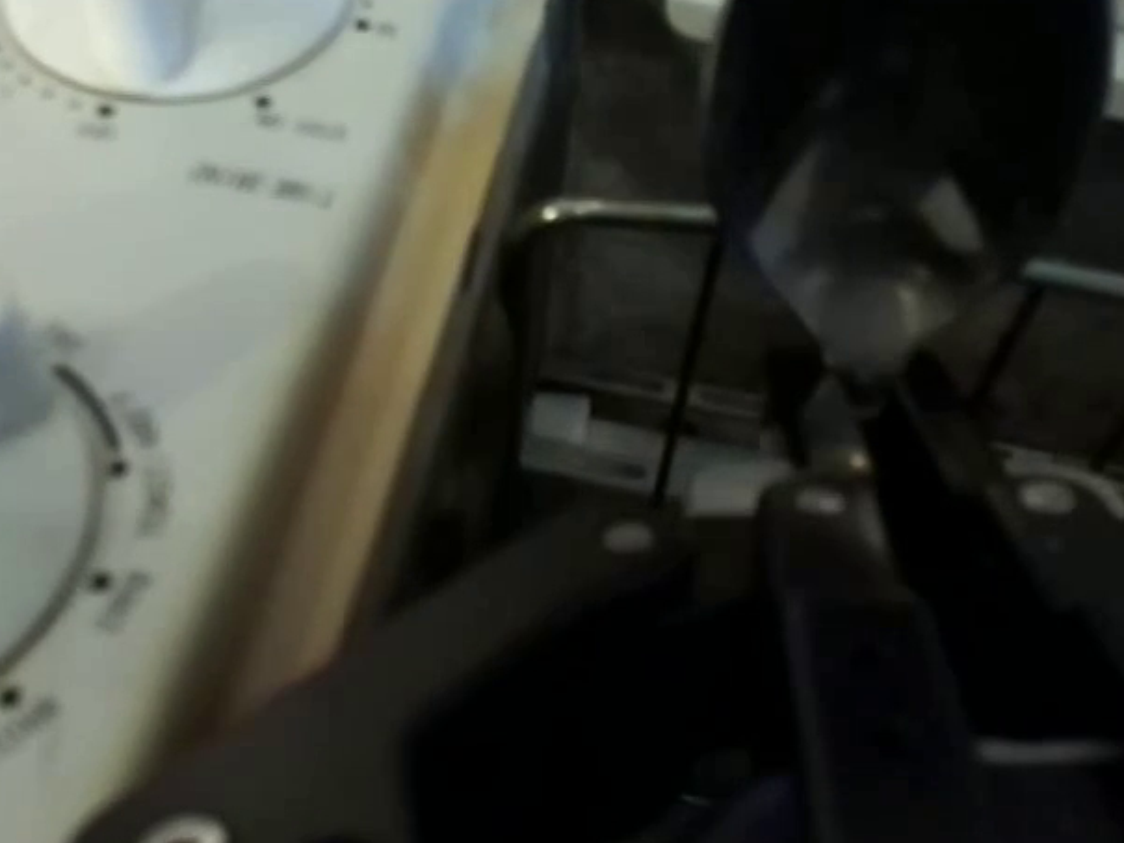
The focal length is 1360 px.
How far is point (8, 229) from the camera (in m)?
0.14
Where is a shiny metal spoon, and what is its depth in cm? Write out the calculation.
Location: (913, 51)
Edges: (718, 31), (1072, 176)
Size in pixels = √((1072 - 718)² + (176 - 31)²) = 383 px
Actual size ≈ 4.3 cm
Depth = focal length × actual size / size in pixels = 1360 × 4.3 / 383 = 15.3 cm
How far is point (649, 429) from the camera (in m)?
0.25
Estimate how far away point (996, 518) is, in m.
0.12
